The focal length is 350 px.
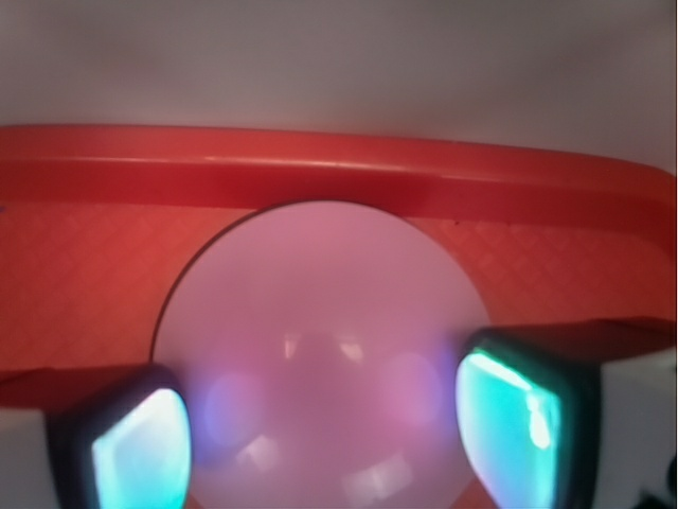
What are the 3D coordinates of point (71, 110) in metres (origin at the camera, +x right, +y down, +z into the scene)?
(-0.068, -0.040, 0.089)

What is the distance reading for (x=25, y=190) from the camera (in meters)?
0.101

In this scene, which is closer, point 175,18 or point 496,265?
point 175,18

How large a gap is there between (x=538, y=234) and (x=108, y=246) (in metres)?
0.136

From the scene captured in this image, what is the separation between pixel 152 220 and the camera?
0.345ft

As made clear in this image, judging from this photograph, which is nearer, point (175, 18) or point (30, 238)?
point (175, 18)

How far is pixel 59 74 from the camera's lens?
0.075 meters

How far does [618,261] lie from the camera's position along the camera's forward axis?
4.40 inches

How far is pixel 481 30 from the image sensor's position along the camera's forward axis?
6.2 cm

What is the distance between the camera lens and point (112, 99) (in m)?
0.084

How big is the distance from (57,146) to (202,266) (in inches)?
2.44

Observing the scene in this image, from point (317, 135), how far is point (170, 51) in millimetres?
42

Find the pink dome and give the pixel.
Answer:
(323,308)

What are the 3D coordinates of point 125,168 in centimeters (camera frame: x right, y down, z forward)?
(-5.5, -2.6, 9.5)

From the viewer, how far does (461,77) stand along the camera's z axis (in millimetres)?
75

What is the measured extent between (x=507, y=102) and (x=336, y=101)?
0.041m

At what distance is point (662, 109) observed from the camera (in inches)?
2.98
